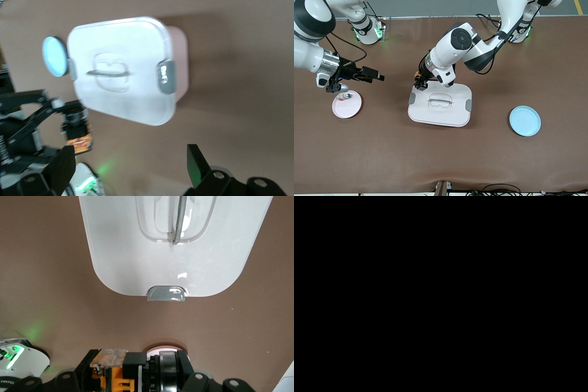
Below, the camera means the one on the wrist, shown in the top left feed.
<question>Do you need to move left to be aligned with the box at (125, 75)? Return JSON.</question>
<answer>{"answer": true}</answer>
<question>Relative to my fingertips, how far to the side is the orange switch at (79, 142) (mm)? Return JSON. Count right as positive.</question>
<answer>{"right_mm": -80}</answer>
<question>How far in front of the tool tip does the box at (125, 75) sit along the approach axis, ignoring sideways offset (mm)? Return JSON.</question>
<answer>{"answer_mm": 275}</answer>
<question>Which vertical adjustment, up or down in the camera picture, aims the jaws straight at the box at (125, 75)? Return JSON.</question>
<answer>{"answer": "up"}</answer>
